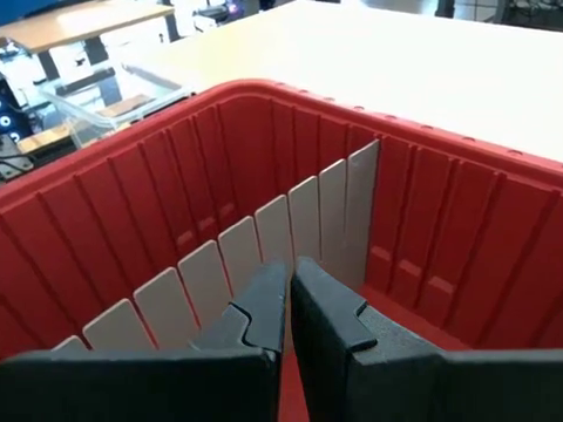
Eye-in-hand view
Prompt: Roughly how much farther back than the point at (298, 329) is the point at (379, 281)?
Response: Approximately 30.1 centimetres.

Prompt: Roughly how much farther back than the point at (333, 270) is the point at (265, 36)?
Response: Approximately 74.5 centimetres.

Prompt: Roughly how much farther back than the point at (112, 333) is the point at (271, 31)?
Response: Approximately 92.5 centimetres.

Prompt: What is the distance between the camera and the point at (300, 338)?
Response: Roughly 9.0 centimetres from the viewpoint.

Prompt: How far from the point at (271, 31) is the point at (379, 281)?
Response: I get 97.5 centimetres.

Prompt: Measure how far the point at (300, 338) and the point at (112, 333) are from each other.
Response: Approximately 16.8 centimetres.

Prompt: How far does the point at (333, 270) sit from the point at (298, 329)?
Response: Around 27.1 centimetres, point to point.

